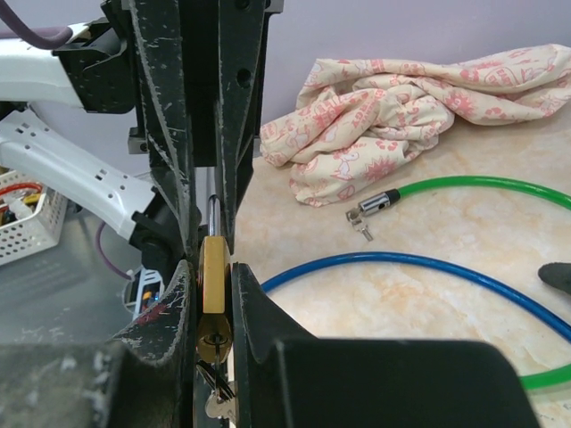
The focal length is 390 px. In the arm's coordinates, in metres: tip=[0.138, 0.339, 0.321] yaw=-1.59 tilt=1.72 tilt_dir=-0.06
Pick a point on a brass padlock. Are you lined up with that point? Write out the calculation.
Brass padlock: at (214, 276)
Where the gripper would land, going straight down: (222, 269)
Gap right in the picture ≈ 0.003 m
Gap up in the picture ≈ -0.020 m
Picture right, in the arm's axes = (cos(yaw), sin(yaw)) = (cos(-1.59), sin(-1.59)) = (-0.019, -1.000)
Picture up, in the arm's axes = (-sin(yaw), cos(yaw)) = (1.000, -0.019)
Move = gap right × picture right + gap up × picture up = 0.003 × (-0.019, -1.000) + (-0.020) × (1.000, -0.019) = (-0.020, -0.003) m
Goal = tip + move = (0.138, 0.339) + (-0.020, -0.003) = (0.118, 0.336) m
Distance to move = √((-0.020)² + (-0.003)²) = 0.02022 m
Lined up (within 0.02 m)? 0.02022 ≥ 0.02, so no
